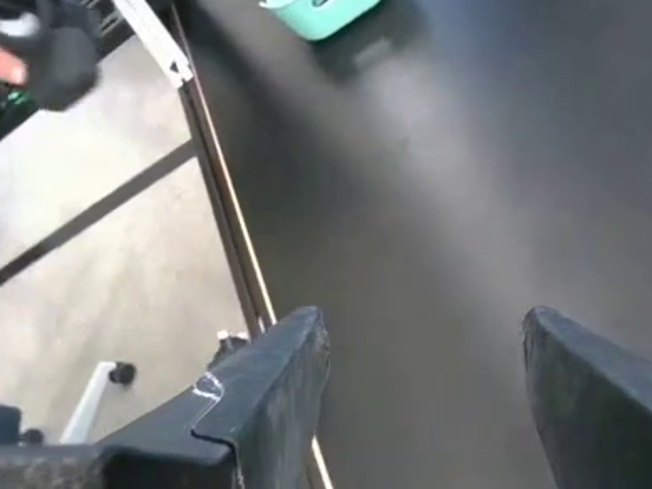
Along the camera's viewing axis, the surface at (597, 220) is 307 mm out.
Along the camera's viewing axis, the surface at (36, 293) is 1899 mm out.
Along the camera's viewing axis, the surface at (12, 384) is 1818 mm out.
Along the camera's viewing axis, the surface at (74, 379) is 1685 mm out.
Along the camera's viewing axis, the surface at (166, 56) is 529 mm out.
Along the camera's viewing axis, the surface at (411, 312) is 349 mm out.
